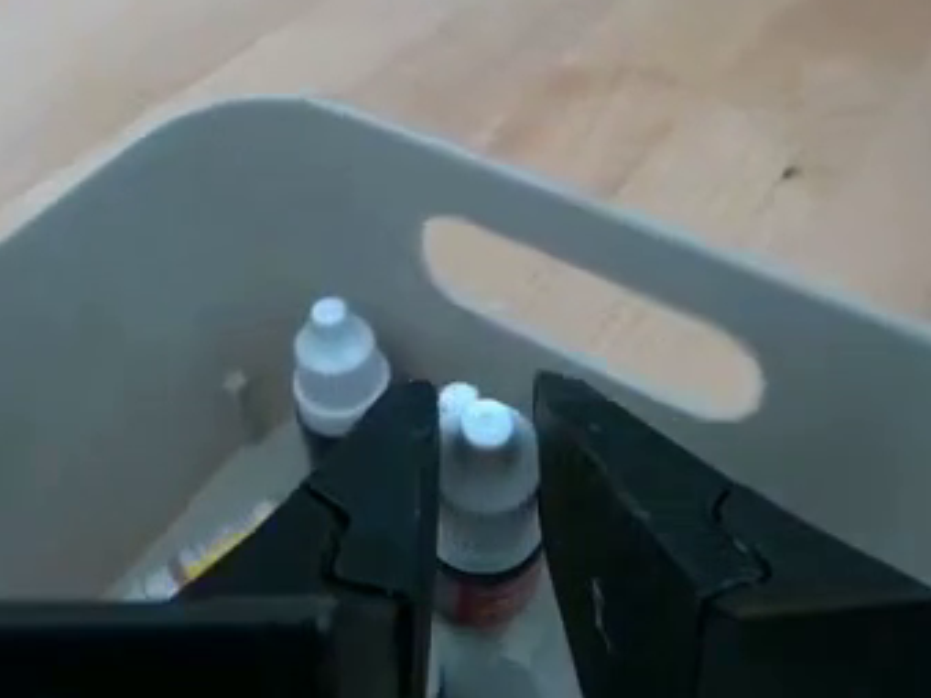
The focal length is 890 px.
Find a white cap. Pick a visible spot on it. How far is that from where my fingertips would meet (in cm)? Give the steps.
Where the fingertips would meet: at (476, 402), depth ≈ 11.0 cm
White cap: at (341, 364), depth ≈ 15.0 cm
Ahead = object depth − fingertip depth = 15.0 − 11.0 = 4.0 cm
Right of the fingertips ≈ -1.9 cm
Down from the fingertips ≈ 0.1 cm
Total distance = √(ahead² + right² + down²) = √(4.0² + (-1.9)² + 0.1²) = 4.4 cm
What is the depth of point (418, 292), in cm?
15.2
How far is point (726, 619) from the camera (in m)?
0.06
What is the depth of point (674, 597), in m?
0.06
